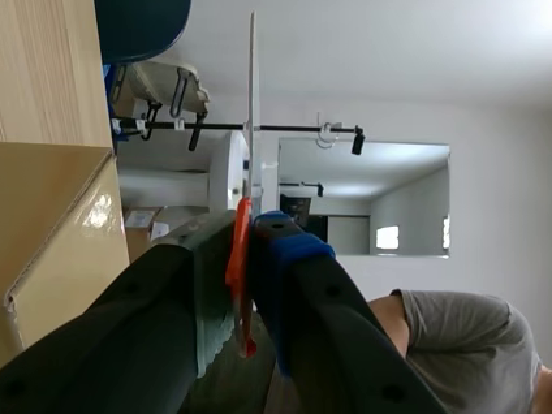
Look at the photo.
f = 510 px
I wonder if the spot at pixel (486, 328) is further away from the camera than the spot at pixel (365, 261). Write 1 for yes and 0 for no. 0
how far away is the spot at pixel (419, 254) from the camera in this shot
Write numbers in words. Eight feet
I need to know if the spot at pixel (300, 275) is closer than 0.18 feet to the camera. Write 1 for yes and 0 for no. 0
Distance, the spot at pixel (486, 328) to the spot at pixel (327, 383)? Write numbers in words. Three feet
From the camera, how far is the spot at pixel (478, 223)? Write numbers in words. Eight feet
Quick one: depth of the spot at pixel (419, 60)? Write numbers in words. Seven feet
